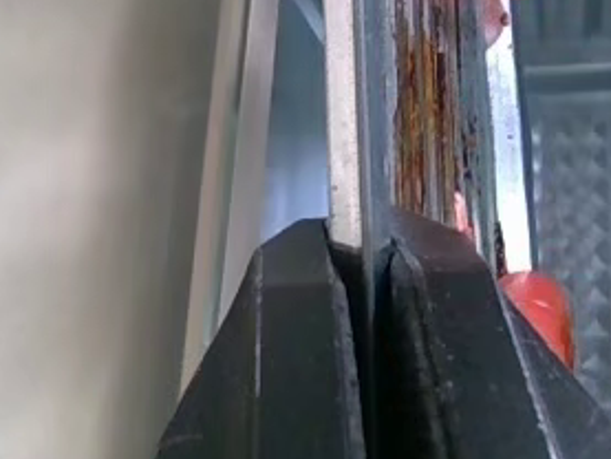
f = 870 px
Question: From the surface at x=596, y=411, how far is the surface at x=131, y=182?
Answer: 0.216 m.

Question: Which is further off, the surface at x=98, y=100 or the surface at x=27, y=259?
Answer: The surface at x=98, y=100.

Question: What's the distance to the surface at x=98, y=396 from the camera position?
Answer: 0.244 m.

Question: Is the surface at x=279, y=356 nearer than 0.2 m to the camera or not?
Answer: Yes.

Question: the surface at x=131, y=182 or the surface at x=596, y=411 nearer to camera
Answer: The surface at x=596, y=411.

